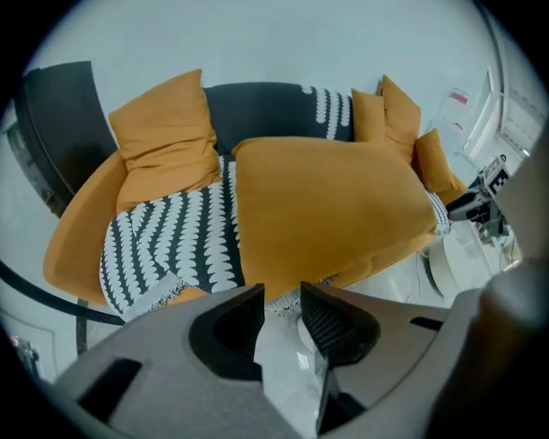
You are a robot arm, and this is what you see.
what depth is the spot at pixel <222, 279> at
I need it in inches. 7.9
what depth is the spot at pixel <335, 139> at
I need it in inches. 20.9
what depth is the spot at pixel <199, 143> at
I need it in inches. 13.6
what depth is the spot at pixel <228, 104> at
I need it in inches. 14.5
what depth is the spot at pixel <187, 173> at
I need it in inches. 12.5
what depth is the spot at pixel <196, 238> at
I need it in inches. 9.7
